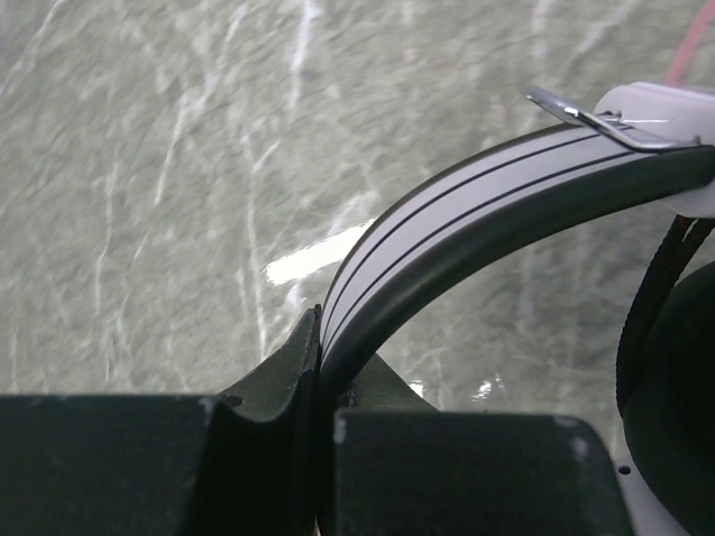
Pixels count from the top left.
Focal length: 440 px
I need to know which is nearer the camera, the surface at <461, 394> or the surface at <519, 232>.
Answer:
surface at <519, 232>
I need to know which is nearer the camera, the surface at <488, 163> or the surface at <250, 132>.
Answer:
surface at <488, 163>
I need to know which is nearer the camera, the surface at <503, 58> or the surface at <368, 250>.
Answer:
surface at <368, 250>
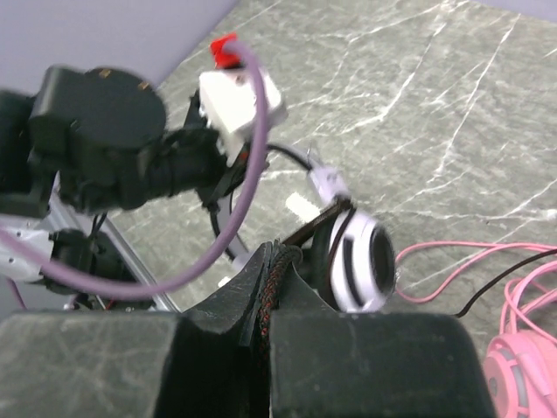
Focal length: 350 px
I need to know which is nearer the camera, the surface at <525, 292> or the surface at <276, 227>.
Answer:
surface at <525, 292>
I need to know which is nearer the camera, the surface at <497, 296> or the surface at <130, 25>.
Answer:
surface at <497, 296>
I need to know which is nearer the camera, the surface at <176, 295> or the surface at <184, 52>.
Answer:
surface at <176, 295>
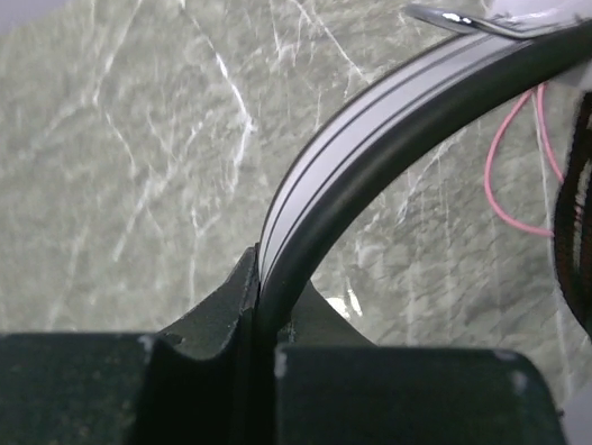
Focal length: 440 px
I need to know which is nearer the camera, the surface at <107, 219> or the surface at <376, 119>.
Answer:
surface at <376, 119>
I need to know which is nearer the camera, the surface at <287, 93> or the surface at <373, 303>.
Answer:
surface at <373, 303>
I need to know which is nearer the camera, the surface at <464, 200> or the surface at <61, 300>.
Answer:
surface at <464, 200>
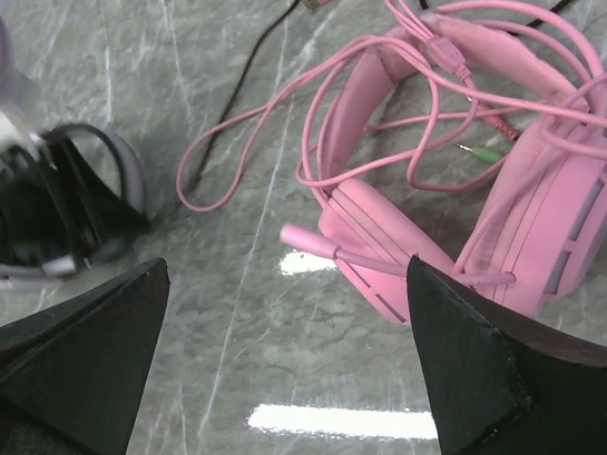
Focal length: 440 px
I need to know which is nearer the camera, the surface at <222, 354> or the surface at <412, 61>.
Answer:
surface at <412, 61>
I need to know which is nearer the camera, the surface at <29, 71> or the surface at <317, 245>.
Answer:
surface at <317, 245>
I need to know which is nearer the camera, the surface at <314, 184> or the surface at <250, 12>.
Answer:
surface at <314, 184>
